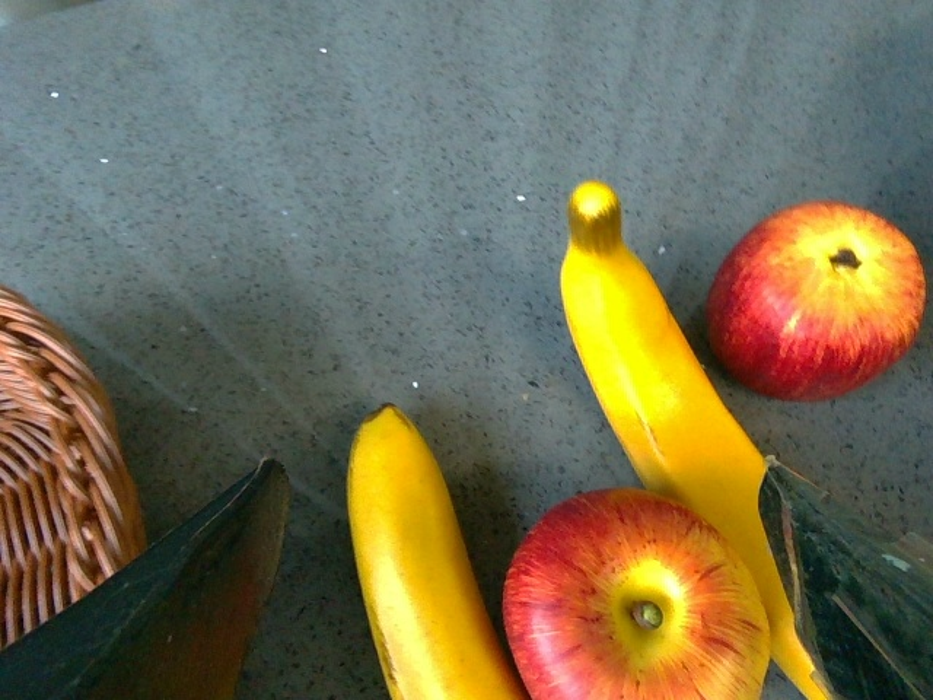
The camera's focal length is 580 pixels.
[request] How big is the gap between the gripper tips and the brown woven wicker basket seen at column 69, row 503, in meters? Just the number.
[reply] 0.139
